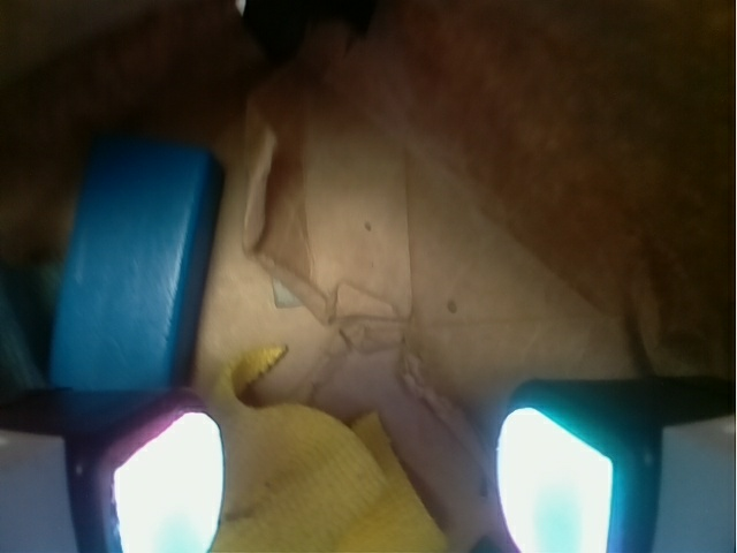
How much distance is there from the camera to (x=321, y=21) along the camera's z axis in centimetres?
9.1

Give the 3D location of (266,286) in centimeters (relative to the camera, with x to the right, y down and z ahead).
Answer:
(-2.3, 0.1, 10.5)

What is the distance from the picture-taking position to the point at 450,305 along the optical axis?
0.351ft

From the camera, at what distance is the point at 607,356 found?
0.354 feet

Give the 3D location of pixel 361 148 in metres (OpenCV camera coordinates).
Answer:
(0.003, -0.038, 0.106)

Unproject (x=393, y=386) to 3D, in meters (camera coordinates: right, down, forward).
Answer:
(0.012, 0.029, 0.105)

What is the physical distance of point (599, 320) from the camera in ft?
0.355

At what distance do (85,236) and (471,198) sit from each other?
0.100 meters

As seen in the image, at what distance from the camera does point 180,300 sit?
0.089 meters

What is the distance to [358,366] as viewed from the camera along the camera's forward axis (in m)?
0.105

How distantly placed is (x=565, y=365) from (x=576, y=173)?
54mm

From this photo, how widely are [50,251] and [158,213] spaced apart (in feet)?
0.119

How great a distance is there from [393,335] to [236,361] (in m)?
0.042

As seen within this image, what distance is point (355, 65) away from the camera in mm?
97

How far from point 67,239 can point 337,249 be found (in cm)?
7.3

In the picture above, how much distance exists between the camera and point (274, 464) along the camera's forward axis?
0.294 feet

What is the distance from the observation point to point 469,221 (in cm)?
10.8
